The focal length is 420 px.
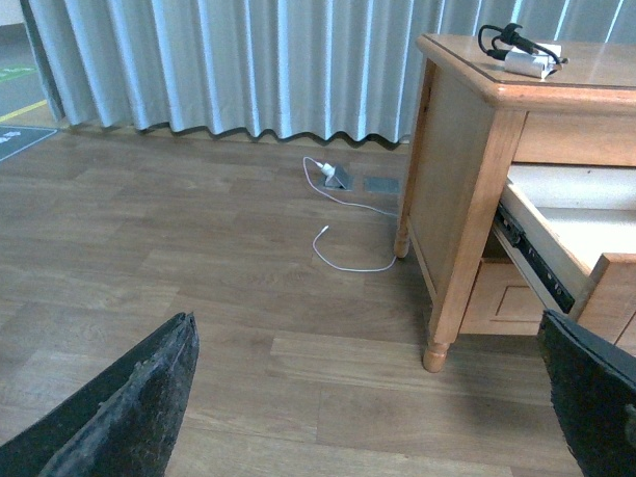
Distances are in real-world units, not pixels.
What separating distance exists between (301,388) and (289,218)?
0.573 m

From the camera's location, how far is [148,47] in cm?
151.8

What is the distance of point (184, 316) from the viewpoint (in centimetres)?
9.5

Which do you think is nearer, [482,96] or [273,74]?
[482,96]

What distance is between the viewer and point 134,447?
0.241 ft

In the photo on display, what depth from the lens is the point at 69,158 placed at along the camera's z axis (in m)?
1.478

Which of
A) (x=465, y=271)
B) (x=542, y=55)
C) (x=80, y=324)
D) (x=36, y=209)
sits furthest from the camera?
(x=36, y=209)

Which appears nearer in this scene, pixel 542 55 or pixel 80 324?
pixel 542 55

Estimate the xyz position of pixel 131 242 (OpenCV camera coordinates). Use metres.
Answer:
(-0.479, 0.011, 1.063)

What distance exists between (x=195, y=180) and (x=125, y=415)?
1.370 m

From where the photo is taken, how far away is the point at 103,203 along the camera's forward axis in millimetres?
1227

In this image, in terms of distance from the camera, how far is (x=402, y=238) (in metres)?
1.014

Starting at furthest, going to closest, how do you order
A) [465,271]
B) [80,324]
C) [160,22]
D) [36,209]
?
1. [160,22]
2. [36,209]
3. [80,324]
4. [465,271]

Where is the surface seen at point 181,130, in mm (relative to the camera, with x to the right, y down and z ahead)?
(-556, -440, 1696)

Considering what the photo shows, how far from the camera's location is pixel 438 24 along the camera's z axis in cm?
137.4

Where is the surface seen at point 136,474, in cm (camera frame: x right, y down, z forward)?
(-3.3, 4.3, 7.5)

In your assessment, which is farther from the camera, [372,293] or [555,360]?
[372,293]

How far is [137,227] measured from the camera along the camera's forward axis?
1123mm

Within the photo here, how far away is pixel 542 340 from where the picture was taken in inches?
3.75

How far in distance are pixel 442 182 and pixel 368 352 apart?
13.57 inches

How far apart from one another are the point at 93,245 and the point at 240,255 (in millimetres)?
378

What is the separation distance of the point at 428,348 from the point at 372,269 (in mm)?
313

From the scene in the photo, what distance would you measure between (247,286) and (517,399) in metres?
0.582
